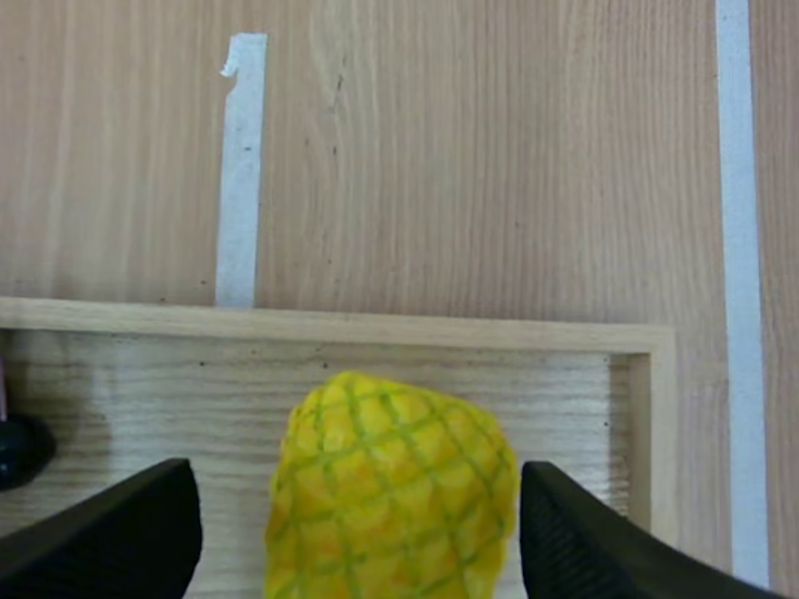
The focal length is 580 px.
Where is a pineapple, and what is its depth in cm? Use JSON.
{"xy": [393, 517], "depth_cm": 11.3}
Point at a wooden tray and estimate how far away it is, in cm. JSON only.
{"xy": [138, 384], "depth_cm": 16.8}
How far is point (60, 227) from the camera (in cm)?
18.0
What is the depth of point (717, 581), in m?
0.068
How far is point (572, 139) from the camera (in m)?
0.189
